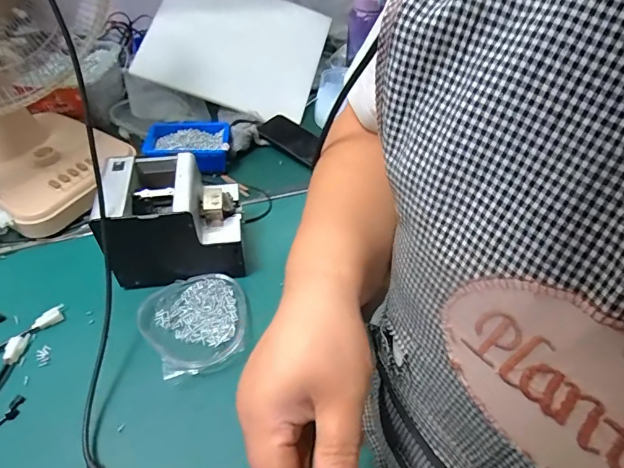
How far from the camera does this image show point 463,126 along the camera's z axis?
0.675 ft

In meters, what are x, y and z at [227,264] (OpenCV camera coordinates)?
(-0.124, 0.044, 0.640)

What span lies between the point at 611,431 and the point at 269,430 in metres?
0.15

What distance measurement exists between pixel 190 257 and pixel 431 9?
0.49 m

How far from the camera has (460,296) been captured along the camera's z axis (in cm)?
22.7

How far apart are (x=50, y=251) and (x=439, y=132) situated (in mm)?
702

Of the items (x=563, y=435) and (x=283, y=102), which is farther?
(x=283, y=102)

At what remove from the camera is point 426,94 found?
22.4 cm

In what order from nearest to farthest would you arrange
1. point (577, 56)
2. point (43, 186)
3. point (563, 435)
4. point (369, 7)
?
1. point (577, 56)
2. point (563, 435)
3. point (43, 186)
4. point (369, 7)

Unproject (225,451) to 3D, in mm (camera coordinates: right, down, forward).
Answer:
(-100, 249, 501)

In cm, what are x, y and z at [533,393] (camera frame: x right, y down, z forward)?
(10.5, 7.6, 20.7)

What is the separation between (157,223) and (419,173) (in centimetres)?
41.8

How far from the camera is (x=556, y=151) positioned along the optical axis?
0.19 meters

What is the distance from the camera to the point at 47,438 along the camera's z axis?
519 mm

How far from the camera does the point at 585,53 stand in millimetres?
176

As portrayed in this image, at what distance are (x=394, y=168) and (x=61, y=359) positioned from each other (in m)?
0.54

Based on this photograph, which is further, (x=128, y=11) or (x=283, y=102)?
(x=283, y=102)

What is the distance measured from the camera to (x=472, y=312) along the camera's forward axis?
0.22 meters

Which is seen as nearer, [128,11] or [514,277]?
[514,277]

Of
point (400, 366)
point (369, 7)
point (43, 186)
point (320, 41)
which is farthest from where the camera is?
point (320, 41)

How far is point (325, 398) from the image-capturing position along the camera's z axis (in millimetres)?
223

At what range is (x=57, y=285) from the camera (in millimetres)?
720

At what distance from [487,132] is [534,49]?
3.8cm
